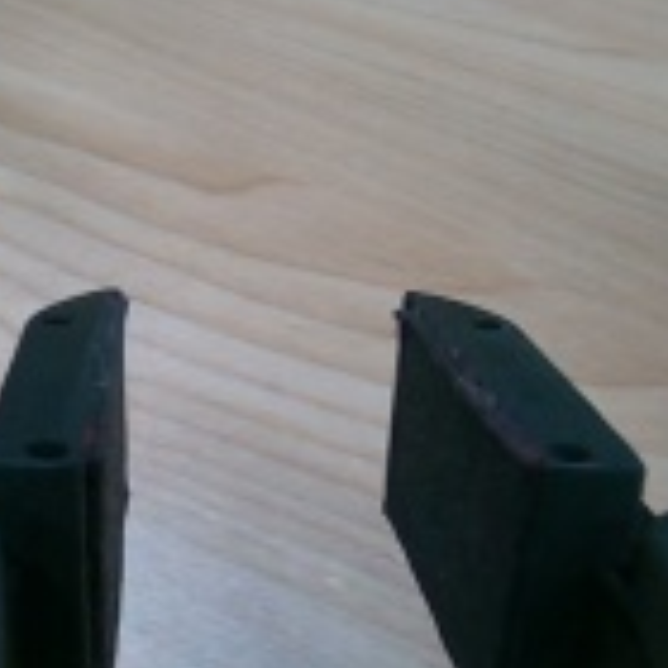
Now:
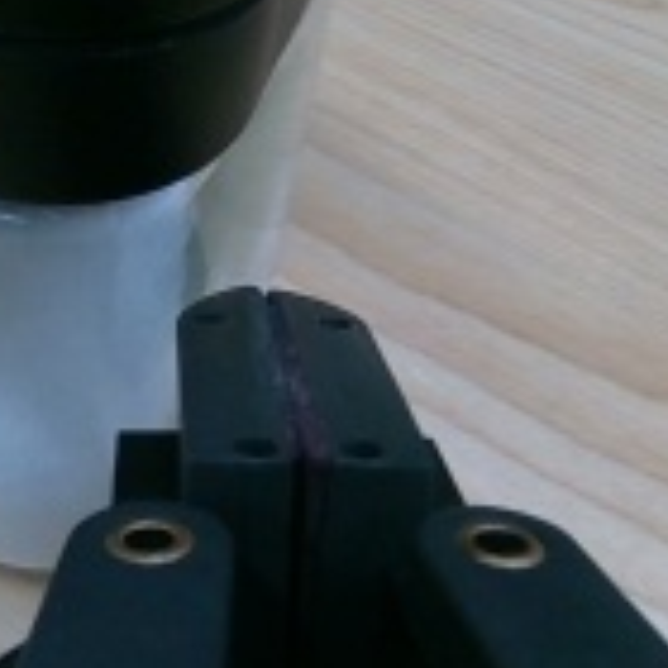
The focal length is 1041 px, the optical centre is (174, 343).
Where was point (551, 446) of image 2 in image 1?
[124, 226]
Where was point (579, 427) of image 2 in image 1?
[149, 213]
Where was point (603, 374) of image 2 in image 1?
[175, 180]
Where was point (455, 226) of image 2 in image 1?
[76, 93]
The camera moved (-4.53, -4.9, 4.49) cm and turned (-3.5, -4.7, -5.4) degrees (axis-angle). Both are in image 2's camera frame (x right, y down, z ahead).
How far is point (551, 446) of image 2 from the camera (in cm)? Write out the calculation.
In image 1: (124, 226)
Lens distortion: small
Without the rotation = (124, 226) rotated by (3.5, 4.7, 5.4) degrees = (224, 161)
Parallax in x = 224 − 551 = -327 px
Pixels from centre = 224 − 174 = 50 px
Depth = (focal length × move right − pixels from centre × move ahead) ÷ parallax = (1041 × (-4.53) − 50 × 4.49) ÷ (-327) = (-4715.73 − 224.5) ÷ (-327) = -4940.23 ÷ (-327) = 15.1 cm
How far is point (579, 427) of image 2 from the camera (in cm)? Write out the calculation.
In image 1: (149, 213)
Lens distortion: small
Without the rotation = (149, 213) rotated by (3.5, 4.7, 5.4) degrees = (250, 150)
Parallax in x = 250 − 579 = -329 px
Pixels from centre = 250 − 174 = 76 px
Depth = (focal length × move right − pixels from centre × move ahead) ÷ parallax = (1041 × (-4.53) − 76 × 4.49) ÷ (-329) = (-4715.73 − 341.24) ÷ (-329) = -5056.97 ÷ (-329) = 15.4 cm
